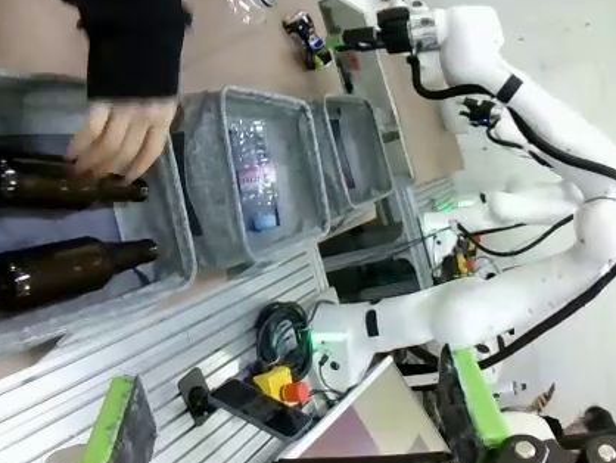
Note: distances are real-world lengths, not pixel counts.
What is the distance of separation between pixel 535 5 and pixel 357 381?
300.0 cm

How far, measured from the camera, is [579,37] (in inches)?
118.42

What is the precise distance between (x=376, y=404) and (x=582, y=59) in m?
2.872

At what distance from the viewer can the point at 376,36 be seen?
100.1 centimetres

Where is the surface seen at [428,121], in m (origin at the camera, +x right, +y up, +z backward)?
(0.566, 0.513, -2.427)

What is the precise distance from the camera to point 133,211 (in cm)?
58.6

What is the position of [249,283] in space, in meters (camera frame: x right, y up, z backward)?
(-0.111, -0.101, -1.017)

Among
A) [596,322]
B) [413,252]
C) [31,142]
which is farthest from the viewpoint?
[596,322]

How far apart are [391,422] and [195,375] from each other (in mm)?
602

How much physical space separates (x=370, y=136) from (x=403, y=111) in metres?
0.944

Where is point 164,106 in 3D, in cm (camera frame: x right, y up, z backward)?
(-12.2, 10.7, -43.5)

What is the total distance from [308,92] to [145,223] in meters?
0.623

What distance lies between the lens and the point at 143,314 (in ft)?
2.481

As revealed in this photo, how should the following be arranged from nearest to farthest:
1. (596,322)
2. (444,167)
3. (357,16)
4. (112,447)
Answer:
(112,447)
(357,16)
(444,167)
(596,322)

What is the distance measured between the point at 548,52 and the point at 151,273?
130.82 inches

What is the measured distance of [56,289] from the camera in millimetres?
435

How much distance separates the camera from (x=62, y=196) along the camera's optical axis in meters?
0.449

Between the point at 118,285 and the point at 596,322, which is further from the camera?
the point at 596,322

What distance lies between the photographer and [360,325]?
110.6cm

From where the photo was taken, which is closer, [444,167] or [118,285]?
[118,285]

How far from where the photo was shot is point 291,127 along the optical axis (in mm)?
886

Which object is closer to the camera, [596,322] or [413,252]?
[413,252]

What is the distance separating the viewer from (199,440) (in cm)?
80.5
